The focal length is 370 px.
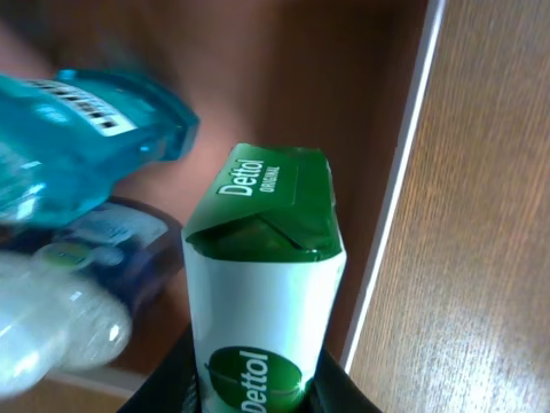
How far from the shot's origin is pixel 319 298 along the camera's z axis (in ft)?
0.20

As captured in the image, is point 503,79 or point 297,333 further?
point 503,79

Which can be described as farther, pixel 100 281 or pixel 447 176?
pixel 447 176

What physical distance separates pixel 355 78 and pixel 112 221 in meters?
0.16

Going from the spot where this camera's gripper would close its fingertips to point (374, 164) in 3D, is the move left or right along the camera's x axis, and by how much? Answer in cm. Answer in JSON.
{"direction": "right", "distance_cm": 6.3}

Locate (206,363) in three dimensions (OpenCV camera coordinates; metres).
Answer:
(-0.013, 0.030, 0.069)

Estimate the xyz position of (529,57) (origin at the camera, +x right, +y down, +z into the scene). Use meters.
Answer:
(0.128, -0.075, 0.194)

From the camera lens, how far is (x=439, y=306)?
9.65 inches

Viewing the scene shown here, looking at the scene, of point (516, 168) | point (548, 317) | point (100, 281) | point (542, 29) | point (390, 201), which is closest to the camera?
point (390, 201)

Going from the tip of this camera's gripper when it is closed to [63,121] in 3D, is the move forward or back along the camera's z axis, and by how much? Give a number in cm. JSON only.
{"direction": "forward", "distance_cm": 2.0}

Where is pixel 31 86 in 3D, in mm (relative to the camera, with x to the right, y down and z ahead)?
(-82, -40, 119)

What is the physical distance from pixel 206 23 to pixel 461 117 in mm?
148

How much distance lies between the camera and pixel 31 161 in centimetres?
9.9

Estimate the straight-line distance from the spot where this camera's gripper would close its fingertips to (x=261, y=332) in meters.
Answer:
0.03

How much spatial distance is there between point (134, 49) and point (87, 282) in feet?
0.44

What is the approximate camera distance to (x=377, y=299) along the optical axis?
248 mm

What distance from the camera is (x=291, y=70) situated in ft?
0.67

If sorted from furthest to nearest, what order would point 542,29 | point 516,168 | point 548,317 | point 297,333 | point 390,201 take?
point 548,317 → point 516,168 → point 542,29 → point 390,201 → point 297,333

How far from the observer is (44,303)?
0.14 meters

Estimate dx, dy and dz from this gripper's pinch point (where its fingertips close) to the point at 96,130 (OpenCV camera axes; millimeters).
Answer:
(-56, -61, 33)

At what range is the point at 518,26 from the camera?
190mm

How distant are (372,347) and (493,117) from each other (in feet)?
0.53

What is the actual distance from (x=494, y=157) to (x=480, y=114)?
0.03 metres

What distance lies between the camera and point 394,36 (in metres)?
0.19

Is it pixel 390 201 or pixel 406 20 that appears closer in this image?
pixel 390 201

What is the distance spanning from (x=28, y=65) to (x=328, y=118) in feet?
0.55

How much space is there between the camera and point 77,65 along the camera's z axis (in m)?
0.22
